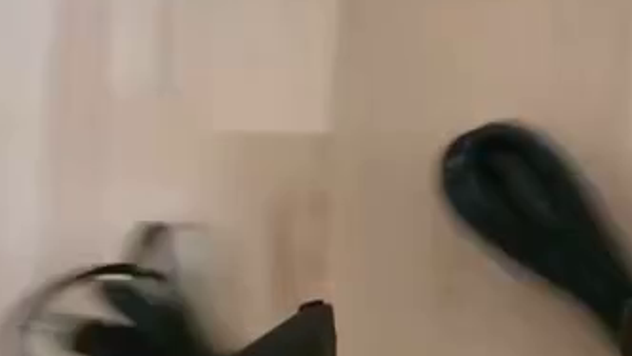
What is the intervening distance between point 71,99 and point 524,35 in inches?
6.86

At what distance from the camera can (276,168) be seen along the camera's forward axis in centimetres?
22.3

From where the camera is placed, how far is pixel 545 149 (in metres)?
0.173

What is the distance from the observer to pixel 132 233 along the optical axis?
0.247 meters

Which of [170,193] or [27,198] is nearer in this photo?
[170,193]

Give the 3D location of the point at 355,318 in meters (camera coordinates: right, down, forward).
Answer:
(0.014, 0.048, 0.209)

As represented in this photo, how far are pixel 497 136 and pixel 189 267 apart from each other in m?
0.124

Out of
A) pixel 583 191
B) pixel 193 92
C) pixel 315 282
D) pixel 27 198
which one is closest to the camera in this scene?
pixel 583 191

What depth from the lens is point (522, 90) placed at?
189 mm

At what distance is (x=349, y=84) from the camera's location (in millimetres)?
213

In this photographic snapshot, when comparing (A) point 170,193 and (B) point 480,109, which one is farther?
(A) point 170,193

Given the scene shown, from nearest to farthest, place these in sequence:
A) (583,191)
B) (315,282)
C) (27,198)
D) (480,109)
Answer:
(583,191)
(480,109)
(315,282)
(27,198)

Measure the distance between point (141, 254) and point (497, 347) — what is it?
136mm

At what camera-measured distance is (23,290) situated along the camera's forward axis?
26.7 centimetres

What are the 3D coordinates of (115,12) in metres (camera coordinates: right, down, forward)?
(-0.074, -0.062, 0.254)

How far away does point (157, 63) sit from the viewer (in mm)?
245

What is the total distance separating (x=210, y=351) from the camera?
22.8 cm

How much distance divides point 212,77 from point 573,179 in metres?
0.133

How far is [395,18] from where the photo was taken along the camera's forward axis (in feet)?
0.683

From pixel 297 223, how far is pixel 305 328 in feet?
0.414

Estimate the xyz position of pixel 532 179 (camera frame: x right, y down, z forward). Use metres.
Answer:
(0.062, 0.000, 0.171)

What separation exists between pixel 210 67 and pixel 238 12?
2.2 centimetres
